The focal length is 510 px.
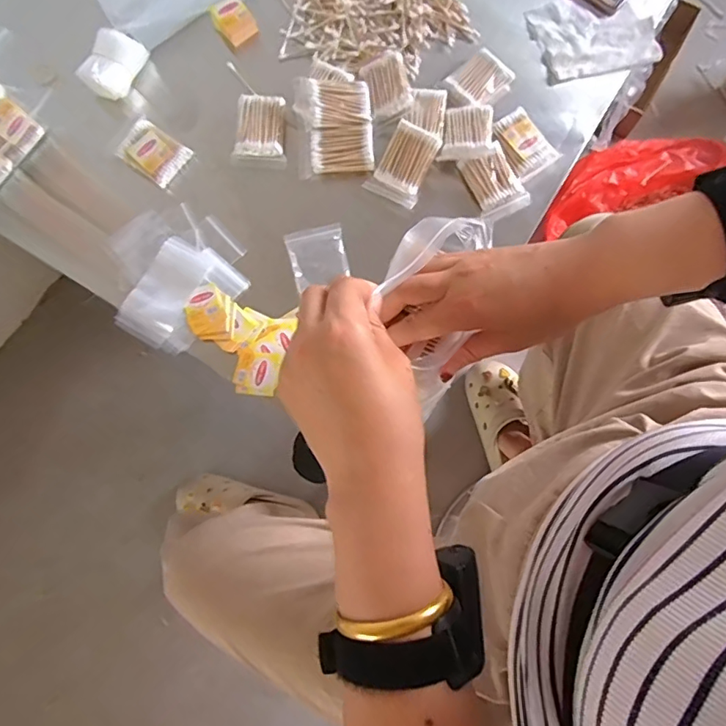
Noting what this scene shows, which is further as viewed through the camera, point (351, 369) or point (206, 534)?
point (206, 534)

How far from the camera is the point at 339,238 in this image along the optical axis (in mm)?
594

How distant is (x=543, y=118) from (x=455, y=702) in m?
0.649

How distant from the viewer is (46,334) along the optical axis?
1.016 meters

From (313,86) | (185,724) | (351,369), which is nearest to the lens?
(351,369)

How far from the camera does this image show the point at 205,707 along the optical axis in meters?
0.895

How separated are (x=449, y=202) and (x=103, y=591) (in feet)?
3.009

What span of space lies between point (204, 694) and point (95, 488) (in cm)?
42.8

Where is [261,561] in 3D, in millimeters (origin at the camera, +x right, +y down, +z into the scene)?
(-93, 182, 467)

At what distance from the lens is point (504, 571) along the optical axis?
0.410m

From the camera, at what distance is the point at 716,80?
113.4 cm

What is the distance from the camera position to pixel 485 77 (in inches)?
25.06

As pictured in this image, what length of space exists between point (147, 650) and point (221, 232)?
0.785 metres

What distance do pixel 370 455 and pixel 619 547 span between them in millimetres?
151

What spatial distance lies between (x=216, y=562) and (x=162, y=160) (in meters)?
0.458

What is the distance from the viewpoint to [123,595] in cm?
95.2

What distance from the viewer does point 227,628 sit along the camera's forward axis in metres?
0.450

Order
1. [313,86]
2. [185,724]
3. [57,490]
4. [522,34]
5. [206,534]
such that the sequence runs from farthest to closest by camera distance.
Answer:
1. [57,490]
2. [185,724]
3. [522,34]
4. [313,86]
5. [206,534]

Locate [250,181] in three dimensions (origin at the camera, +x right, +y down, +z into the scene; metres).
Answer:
(-0.138, -0.222, 0.624)

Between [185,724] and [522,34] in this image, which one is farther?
[185,724]

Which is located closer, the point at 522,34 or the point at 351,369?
the point at 351,369

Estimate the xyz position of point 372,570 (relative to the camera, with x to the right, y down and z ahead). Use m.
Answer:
(0.005, 0.107, 0.263)

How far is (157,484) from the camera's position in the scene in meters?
1.014
